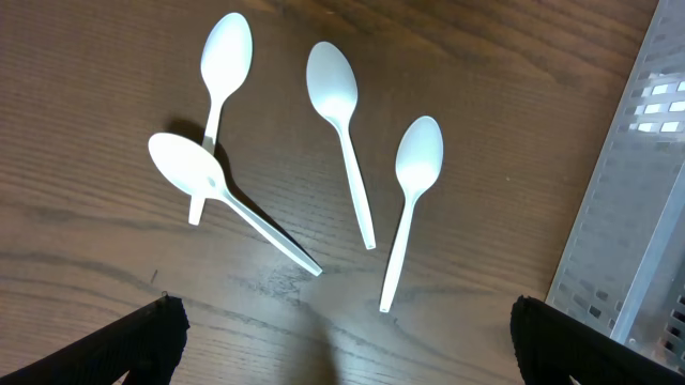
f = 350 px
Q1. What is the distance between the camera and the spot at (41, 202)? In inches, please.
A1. Looks like 11.1 inches.

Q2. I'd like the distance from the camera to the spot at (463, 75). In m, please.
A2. Maybe 0.271 meters.

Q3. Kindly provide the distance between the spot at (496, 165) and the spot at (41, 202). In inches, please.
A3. 14.8 inches or so.

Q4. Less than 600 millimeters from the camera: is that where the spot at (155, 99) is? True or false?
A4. true

